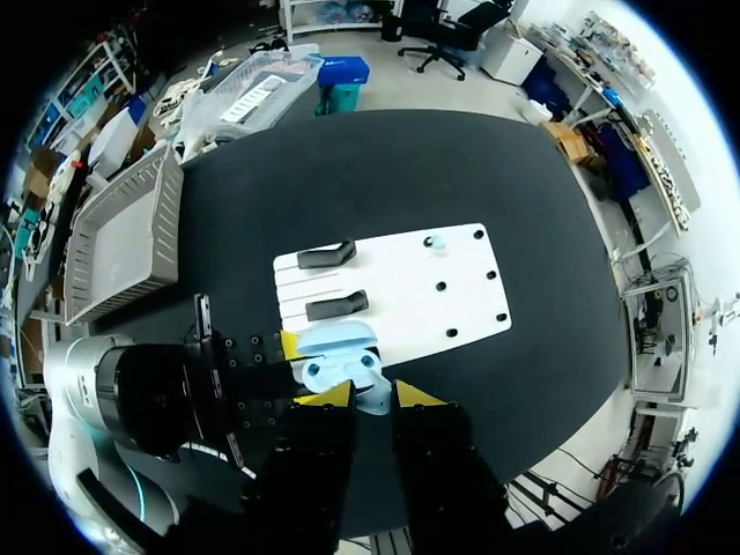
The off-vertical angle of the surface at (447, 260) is 90°.
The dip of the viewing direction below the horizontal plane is 76°.
